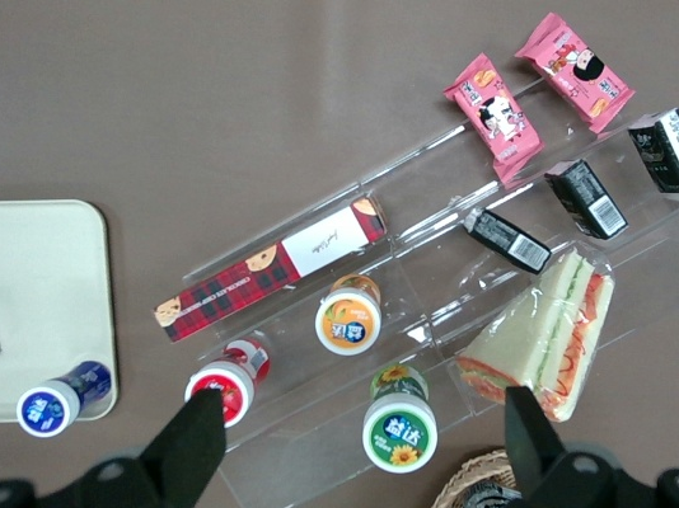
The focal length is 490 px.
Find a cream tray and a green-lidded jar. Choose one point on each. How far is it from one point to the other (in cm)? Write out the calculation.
Cream tray: at (45, 288), depth ≈ 57.9 cm
Green-lidded jar: at (401, 433), depth ≈ 35.5 cm
Offset in the image plane ≈ 43.1 cm
Depth offset = 57.9 − 35.5 = 22.4 cm
Total distance = √(offset in the image plane² + depth offset²) = √(43.1² + 22.4²) = 48.6 cm
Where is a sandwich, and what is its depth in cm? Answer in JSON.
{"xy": [547, 344], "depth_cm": 35.2}
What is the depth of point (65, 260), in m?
0.58
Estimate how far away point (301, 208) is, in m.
0.57
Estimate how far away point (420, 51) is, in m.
0.56
